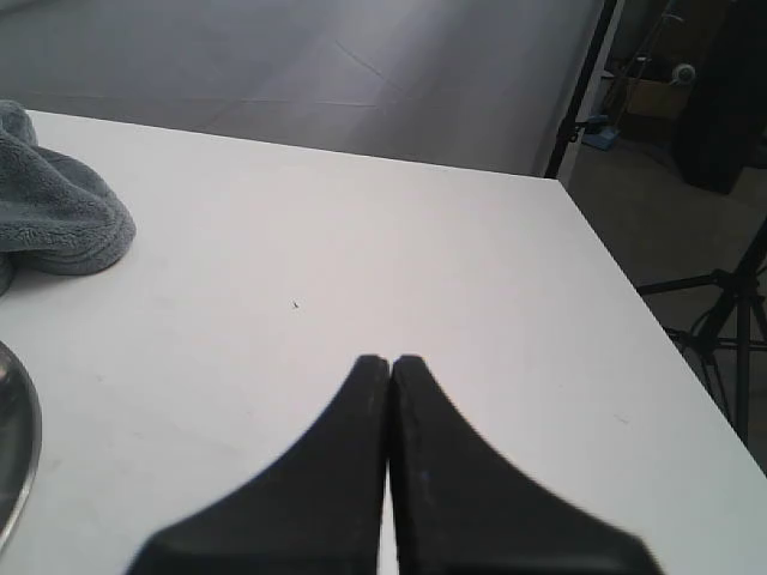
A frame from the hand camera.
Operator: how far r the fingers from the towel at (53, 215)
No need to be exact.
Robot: about 37 centimeters
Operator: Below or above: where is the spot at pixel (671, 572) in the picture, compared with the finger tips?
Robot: below
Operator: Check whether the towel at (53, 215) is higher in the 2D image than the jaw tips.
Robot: yes
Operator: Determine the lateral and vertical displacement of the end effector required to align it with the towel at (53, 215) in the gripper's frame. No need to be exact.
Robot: 22 centimeters left, 4 centimeters down
